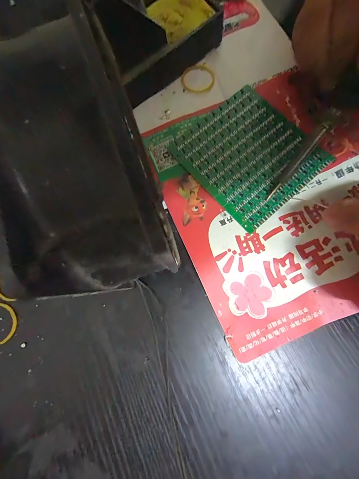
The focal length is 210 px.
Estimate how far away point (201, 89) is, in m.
0.198
